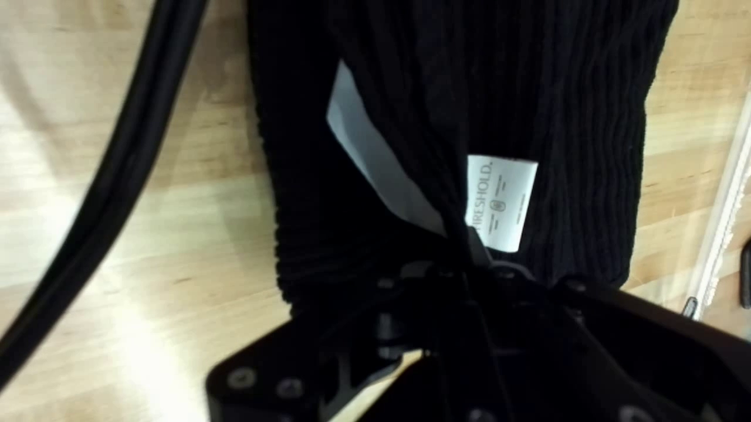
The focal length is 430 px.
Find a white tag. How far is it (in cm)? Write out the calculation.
Pixel: (499, 176)
Endpoints: (492, 248), (503, 158)
Size in pixels = √((503 - 492)² + (248 - 158)²) = 91 px
Real size ≈ 3.8 cm
Depth = focal length × real size / size in pixels = 430 × 3.8 / 91 = 18.0 cm
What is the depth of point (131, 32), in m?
0.138
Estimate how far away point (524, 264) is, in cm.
18.7
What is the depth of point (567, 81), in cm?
17.7
